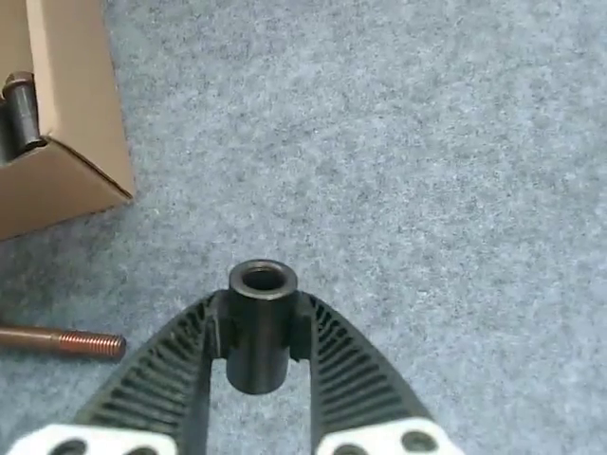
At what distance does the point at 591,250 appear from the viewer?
0.189 meters

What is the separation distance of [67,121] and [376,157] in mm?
131

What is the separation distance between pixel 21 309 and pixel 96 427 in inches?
6.13

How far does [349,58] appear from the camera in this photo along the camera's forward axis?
0.226m

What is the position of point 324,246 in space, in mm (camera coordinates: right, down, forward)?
(7, 9, 198)

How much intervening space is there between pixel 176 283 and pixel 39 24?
0.117m

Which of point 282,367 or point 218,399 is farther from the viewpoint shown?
point 218,399

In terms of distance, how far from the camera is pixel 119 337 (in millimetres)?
188

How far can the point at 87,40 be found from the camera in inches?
8.03

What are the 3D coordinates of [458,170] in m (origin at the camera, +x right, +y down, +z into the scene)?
(0.071, -0.027, 0.204)

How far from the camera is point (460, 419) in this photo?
0.571 ft

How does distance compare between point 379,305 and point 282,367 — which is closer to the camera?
point 282,367

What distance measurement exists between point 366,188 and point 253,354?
0.361 feet

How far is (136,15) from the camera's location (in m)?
0.245

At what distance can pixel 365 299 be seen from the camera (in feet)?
0.624

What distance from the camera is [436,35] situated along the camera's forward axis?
0.226 m

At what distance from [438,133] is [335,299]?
0.096 meters

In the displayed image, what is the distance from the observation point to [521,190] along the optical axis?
0.199 meters

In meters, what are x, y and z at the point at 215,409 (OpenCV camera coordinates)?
(-0.040, 0.077, 0.181)

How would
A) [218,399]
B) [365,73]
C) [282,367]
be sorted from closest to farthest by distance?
[282,367] → [218,399] → [365,73]

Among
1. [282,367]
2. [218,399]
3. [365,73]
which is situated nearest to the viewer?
[282,367]

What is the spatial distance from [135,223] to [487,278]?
0.543 ft
